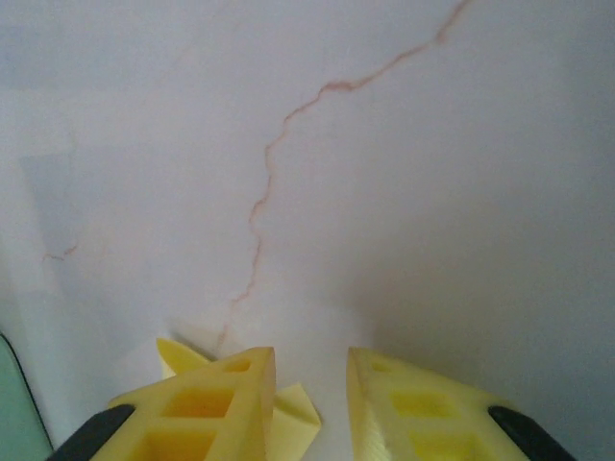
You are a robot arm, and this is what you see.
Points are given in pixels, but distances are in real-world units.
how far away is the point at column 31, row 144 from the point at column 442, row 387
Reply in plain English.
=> The point at column 31, row 144 lies at a distance from the point at column 442, row 387 of about 9.3 inches.
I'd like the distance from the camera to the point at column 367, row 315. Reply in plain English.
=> The point at column 367, row 315 lies at roughly 3.7 inches from the camera.
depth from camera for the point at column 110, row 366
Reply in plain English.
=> In camera coordinates, the point at column 110, row 366 has a depth of 9.1 inches.
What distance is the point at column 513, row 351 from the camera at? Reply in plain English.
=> The point at column 513, row 351 lies at roughly 2.9 inches from the camera.
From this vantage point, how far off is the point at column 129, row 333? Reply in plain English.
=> Seen from the camera, the point at column 129, row 333 lies at a depth of 7.7 inches.
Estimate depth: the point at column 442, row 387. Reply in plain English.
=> From the viewpoint of this photo, the point at column 442, row 387 is 2.8 inches away.
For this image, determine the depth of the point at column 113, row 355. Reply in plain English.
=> The depth of the point at column 113, row 355 is 8.7 inches.
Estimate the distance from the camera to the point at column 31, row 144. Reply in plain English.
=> The point at column 31, row 144 has a depth from the camera of 8.1 inches.
